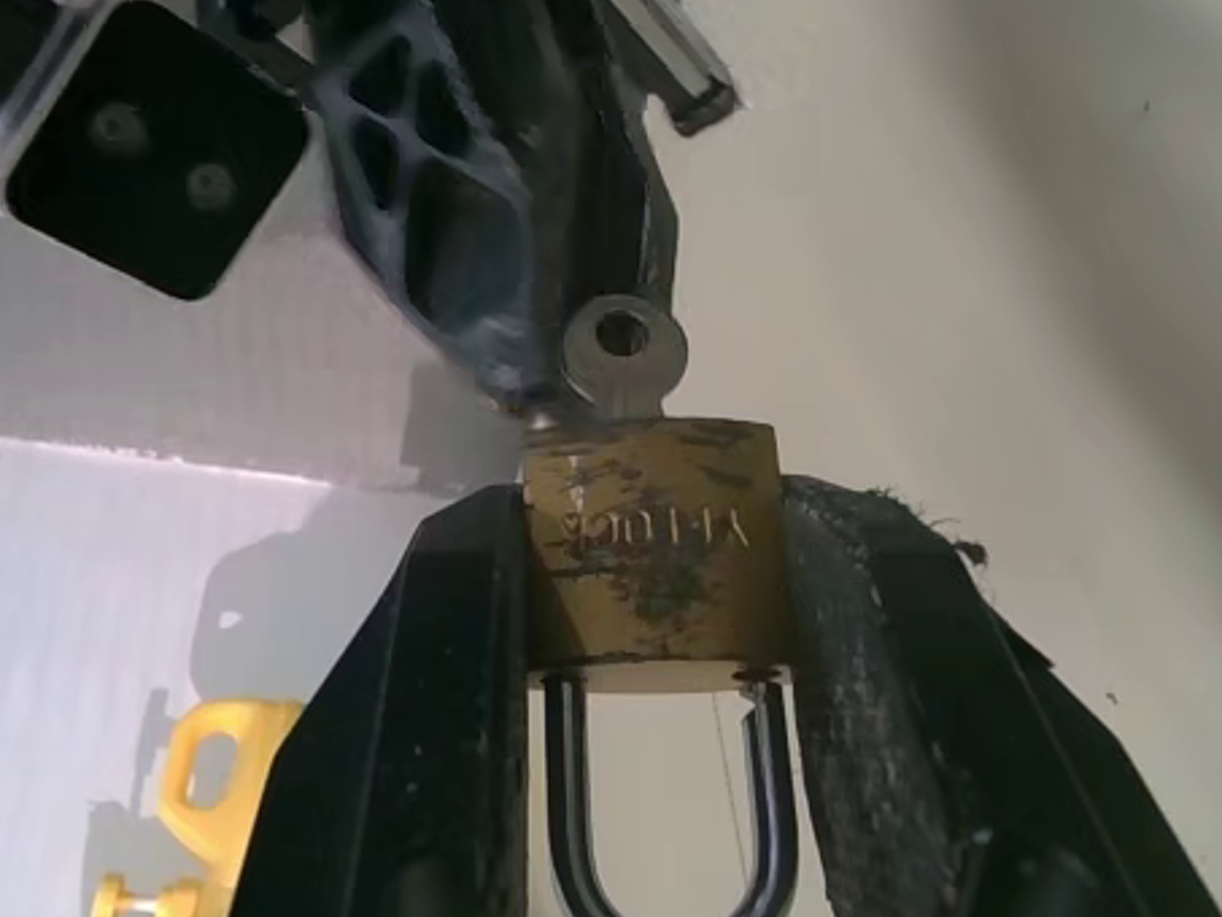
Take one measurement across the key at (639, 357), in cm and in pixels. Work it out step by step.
True span ≈ 1.2 cm
Edge pixels: (565, 357), (686, 357)
Apparent span = 686 − 565 = 121 px
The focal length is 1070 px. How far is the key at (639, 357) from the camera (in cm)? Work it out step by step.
Depth = focal length × true span / apparent span = 1070 × 1.2 / 121 = 10.6 cm
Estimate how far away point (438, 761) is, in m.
0.06
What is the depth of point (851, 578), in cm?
7.8
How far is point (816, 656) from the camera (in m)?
0.09
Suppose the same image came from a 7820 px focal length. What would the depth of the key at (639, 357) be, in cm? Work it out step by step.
Depth = focal length × true span / apparent span = 7820 × 1.2 / 121 = 77.6 cm
